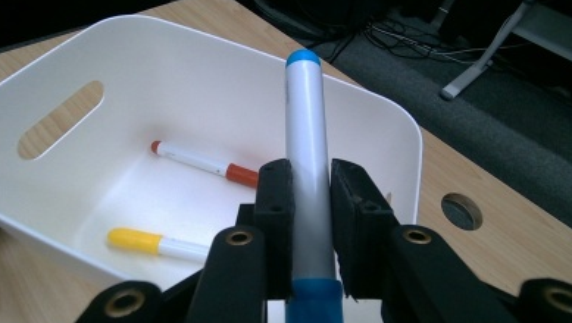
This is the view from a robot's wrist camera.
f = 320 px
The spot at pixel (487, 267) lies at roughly 33.5 centimeters from the camera.
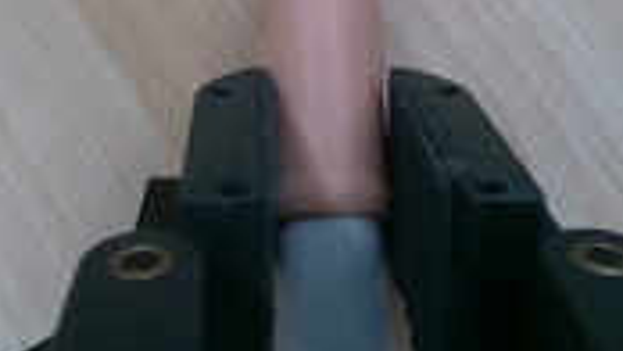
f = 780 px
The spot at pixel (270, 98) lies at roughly 9.4 centimeters from the camera.
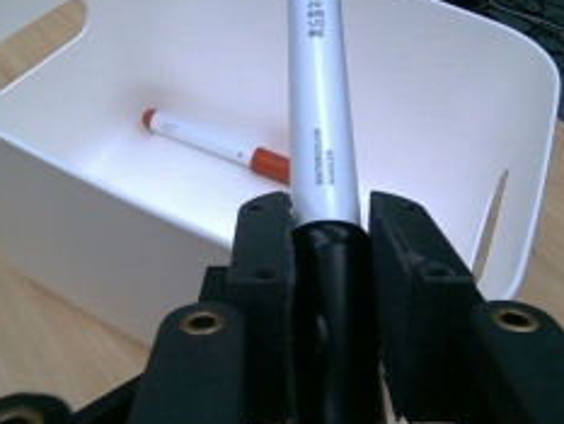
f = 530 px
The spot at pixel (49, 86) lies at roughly 30.3 centimeters from the camera.
